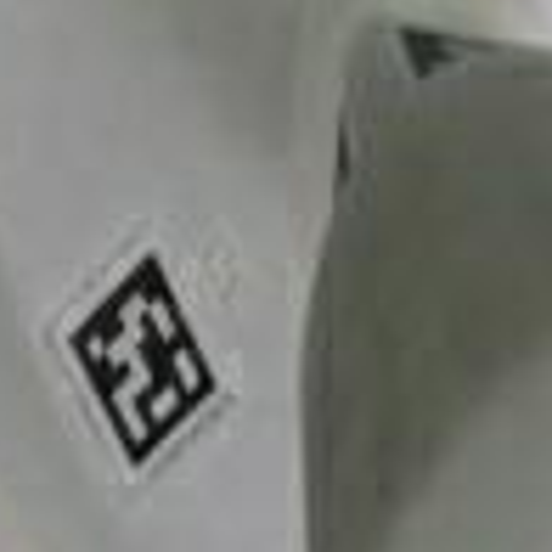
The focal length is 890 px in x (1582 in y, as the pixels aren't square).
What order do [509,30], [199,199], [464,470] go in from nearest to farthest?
[464,470] → [509,30] → [199,199]

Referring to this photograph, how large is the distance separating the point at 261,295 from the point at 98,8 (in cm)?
4.2

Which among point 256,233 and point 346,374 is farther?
point 256,233

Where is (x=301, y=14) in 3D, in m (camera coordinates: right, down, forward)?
(0.004, -0.026, 0.156)

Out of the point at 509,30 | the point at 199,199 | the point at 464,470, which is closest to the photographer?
the point at 464,470

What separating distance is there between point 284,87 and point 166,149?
23 millimetres

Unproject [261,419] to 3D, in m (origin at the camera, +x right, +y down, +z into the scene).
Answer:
(-0.003, 0.016, 0.179)

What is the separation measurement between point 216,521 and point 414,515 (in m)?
0.128

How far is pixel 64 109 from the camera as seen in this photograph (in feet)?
0.543

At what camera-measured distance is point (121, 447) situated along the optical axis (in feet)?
0.604

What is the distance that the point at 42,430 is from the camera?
0.183 metres

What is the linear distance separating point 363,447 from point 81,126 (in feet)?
0.353

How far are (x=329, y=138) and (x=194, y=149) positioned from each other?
25 mm

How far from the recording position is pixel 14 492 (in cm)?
18.4

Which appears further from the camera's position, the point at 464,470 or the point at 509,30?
the point at 509,30

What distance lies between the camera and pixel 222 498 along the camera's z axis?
7.29 inches

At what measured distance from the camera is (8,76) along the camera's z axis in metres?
0.165

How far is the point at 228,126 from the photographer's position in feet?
0.536

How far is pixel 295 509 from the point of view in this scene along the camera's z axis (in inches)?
7.24

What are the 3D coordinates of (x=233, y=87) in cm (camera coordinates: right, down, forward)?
(-0.7, -1.9, 16.1)

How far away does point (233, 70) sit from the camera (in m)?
0.160

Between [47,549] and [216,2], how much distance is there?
0.241 feet
